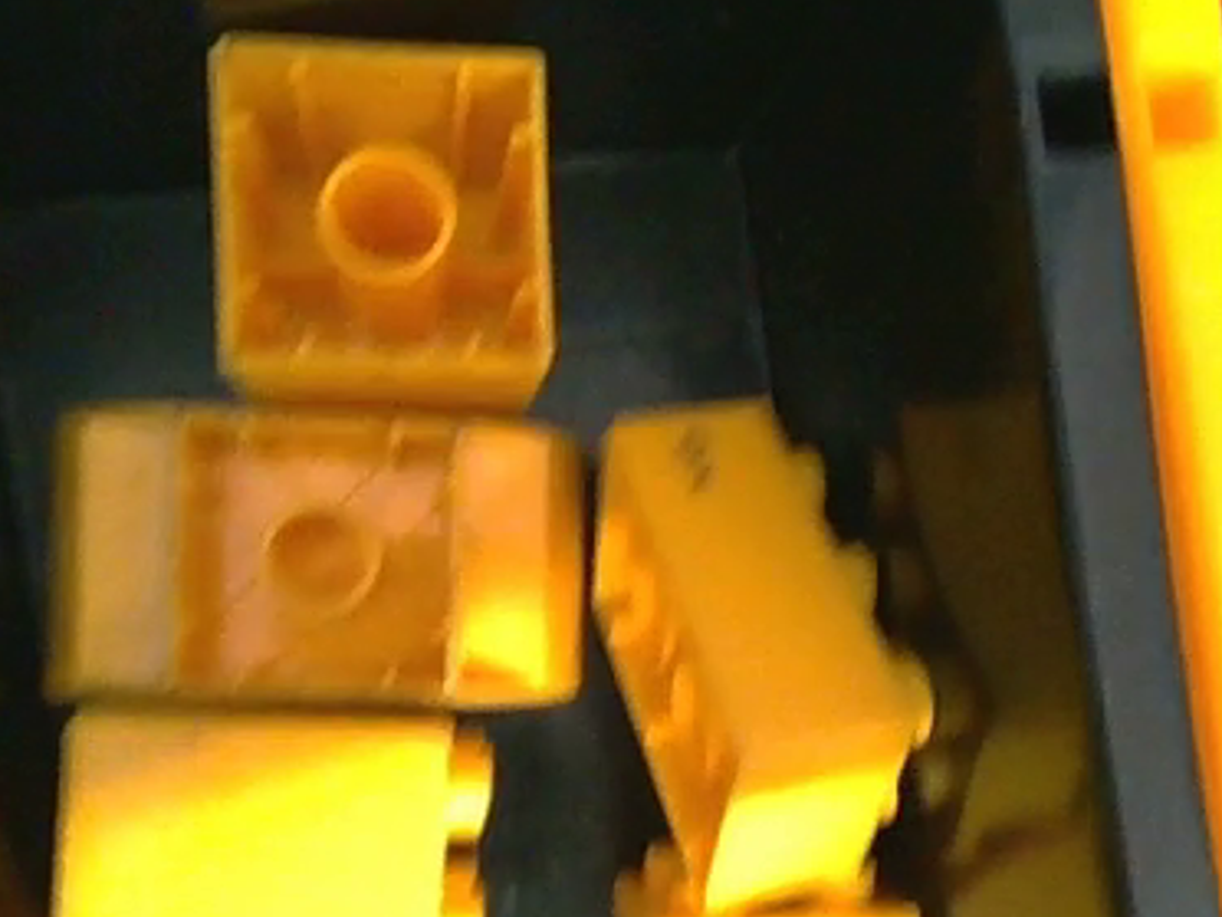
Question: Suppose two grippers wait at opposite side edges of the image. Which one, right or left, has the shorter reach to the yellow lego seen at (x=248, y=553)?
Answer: left

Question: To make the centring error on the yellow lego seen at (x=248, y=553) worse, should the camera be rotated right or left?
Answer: right

